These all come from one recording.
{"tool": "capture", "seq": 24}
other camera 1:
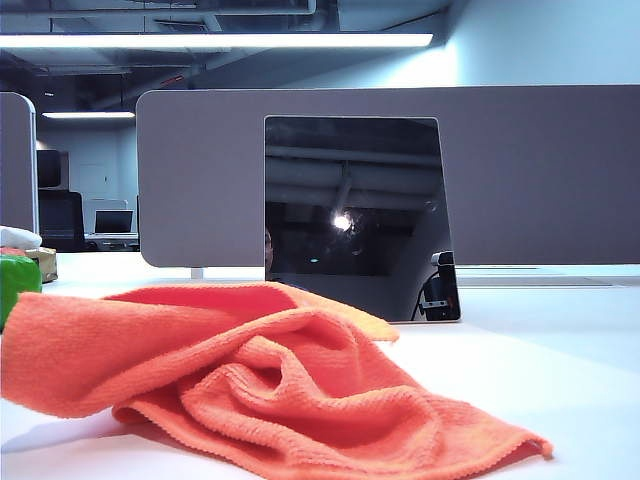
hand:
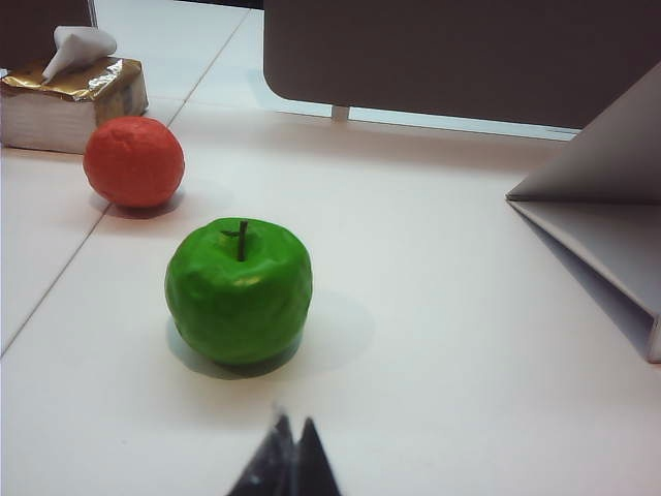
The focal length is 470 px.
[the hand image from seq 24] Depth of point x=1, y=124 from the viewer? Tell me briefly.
The depth is 44.2 centimeters.
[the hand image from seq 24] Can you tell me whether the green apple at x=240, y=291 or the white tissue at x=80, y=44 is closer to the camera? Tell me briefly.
The green apple, by the look of it.
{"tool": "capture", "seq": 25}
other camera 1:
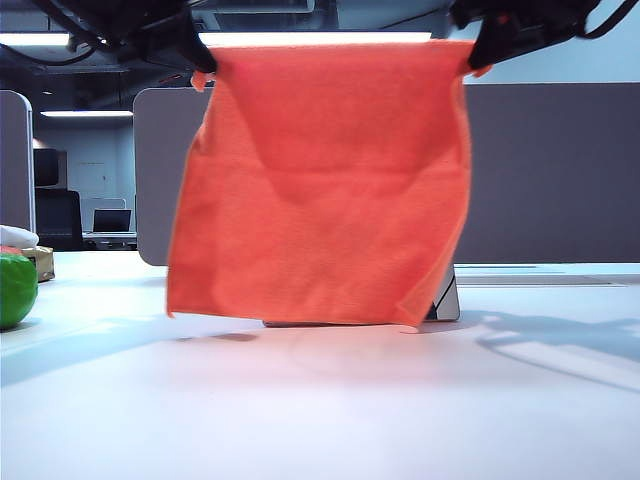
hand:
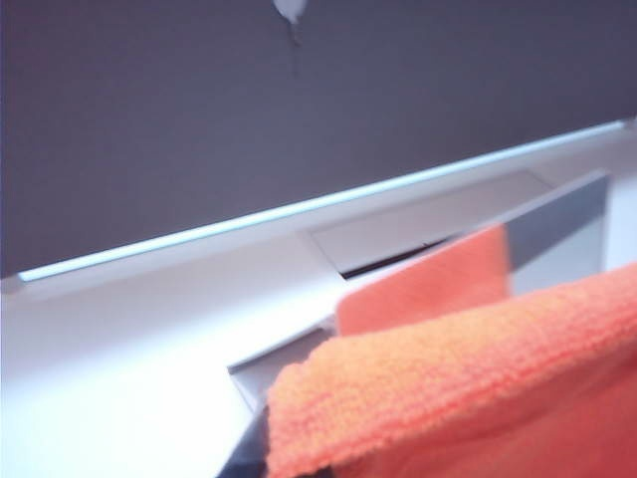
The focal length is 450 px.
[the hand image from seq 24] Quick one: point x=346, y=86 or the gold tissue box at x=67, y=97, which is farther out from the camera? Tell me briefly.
The farther one is point x=346, y=86.
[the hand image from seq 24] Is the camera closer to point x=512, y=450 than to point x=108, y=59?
yes
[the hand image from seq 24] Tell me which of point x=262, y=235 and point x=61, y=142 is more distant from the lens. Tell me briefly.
Point x=61, y=142 is further.
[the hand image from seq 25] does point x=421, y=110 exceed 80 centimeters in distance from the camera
no
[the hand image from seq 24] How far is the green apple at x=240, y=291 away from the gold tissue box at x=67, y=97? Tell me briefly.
About 32.3 centimeters, straight-line.
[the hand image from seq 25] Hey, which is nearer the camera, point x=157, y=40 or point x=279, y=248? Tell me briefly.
point x=157, y=40
